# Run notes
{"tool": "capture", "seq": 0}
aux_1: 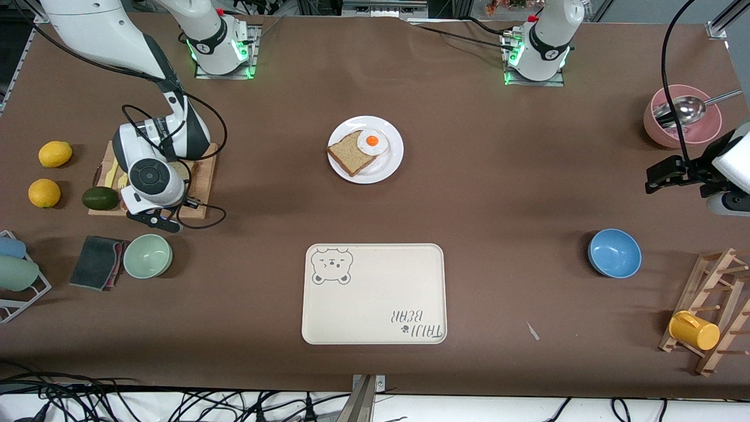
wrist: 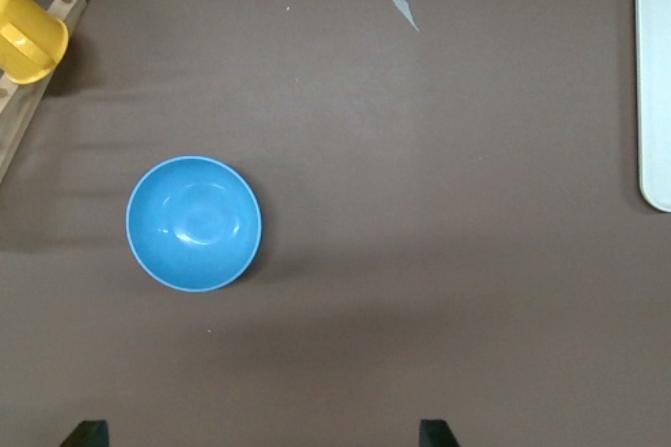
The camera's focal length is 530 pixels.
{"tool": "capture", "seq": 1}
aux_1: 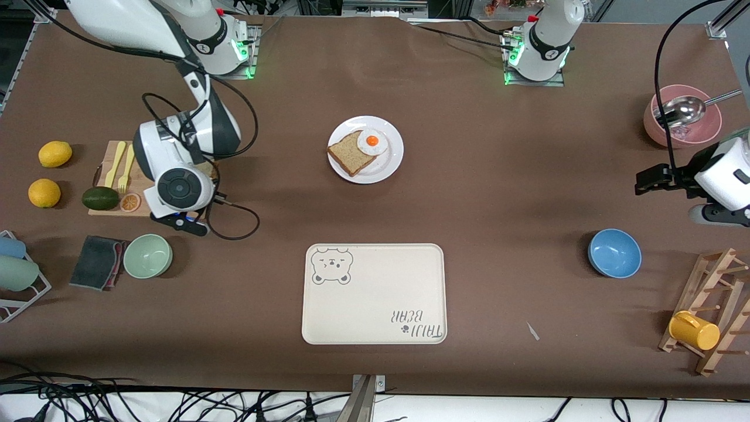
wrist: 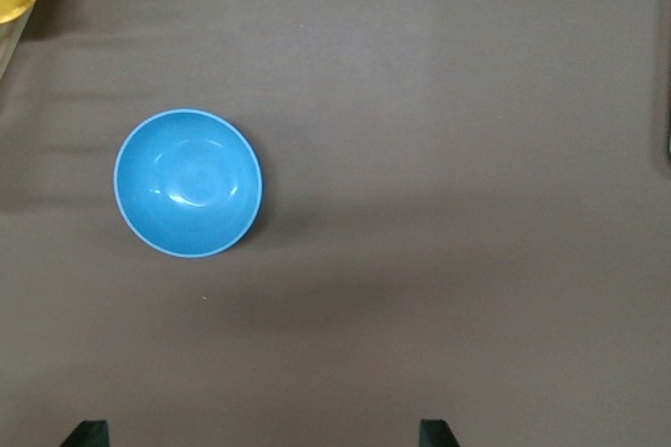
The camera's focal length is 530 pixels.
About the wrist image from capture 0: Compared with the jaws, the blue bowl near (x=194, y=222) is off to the left.
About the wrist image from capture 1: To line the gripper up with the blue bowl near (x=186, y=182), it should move 9.9 centimetres left and 8.0 centimetres up.
